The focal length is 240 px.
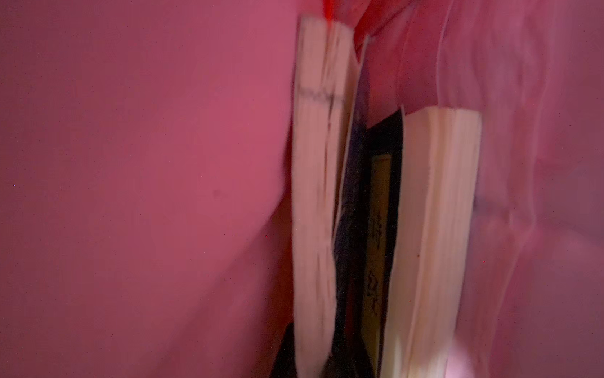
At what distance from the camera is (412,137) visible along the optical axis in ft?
0.277

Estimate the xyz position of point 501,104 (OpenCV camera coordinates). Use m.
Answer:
(0.067, -0.027, 0.079)

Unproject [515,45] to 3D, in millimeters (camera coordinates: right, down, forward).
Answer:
(66, -41, 73)

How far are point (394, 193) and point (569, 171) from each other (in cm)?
4.8

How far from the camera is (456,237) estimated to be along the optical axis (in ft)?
0.272

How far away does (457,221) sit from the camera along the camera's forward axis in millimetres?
82

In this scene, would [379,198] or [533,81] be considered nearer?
[533,81]

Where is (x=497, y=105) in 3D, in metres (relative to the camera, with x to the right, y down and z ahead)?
(0.066, -0.026, 0.081)

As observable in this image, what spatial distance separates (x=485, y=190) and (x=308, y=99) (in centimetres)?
7.0

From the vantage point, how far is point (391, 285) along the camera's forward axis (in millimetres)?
91

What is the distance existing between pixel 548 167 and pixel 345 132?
0.061 metres

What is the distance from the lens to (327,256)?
0.258ft

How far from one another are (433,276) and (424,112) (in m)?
0.053

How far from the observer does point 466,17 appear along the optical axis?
0.088 meters

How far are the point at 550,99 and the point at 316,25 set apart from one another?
0.230 feet

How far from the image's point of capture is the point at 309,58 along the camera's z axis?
7.4 centimetres

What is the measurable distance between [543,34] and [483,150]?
35 mm

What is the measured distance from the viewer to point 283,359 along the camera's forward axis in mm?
72

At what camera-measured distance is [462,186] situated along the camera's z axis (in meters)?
0.083

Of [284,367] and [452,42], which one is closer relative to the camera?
[284,367]
